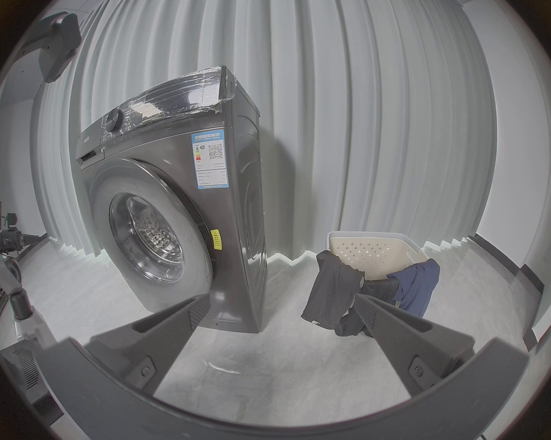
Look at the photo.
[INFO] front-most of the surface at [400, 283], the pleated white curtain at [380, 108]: The surface at [400, 283]
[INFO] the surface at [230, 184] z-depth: 294 millimeters
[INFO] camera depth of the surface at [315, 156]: 814 millimeters
